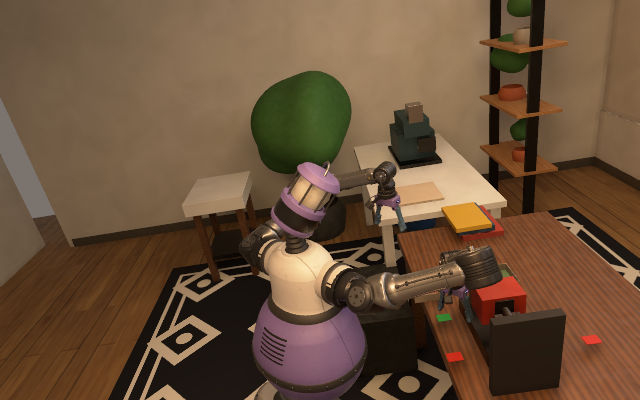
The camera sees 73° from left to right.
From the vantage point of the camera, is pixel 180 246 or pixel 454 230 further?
pixel 180 246

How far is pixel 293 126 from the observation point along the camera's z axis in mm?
3104

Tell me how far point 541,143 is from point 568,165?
1.260ft

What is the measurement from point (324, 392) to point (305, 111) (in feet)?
6.985

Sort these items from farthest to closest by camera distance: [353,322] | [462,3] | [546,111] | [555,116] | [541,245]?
1. [555,116]
2. [462,3]
3. [546,111]
4. [541,245]
5. [353,322]

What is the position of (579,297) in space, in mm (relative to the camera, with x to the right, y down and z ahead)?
(978, 367, 1624)

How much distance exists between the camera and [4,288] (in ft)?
12.719

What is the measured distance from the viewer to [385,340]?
7.305 feet

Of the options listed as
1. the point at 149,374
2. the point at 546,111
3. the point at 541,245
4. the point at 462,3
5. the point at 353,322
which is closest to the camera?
the point at 353,322

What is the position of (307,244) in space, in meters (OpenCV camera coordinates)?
(-0.040, 0.142, 1.378)

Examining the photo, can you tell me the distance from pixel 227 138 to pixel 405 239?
2.365 m

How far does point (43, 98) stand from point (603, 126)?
5.080 meters

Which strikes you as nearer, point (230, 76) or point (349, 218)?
point (230, 76)

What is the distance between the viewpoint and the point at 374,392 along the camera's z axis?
7.319 ft

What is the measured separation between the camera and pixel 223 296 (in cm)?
320.8

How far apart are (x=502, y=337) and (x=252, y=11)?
3.242 metres

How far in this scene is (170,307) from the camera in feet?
10.463

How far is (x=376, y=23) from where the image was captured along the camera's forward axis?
363.7 cm

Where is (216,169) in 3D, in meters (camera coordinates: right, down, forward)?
(-0.993, -0.293, 4.135)

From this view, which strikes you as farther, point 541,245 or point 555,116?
point 555,116

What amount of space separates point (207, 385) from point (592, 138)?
400.6 centimetres

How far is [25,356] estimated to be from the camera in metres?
2.965

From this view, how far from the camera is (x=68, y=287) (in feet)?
12.183
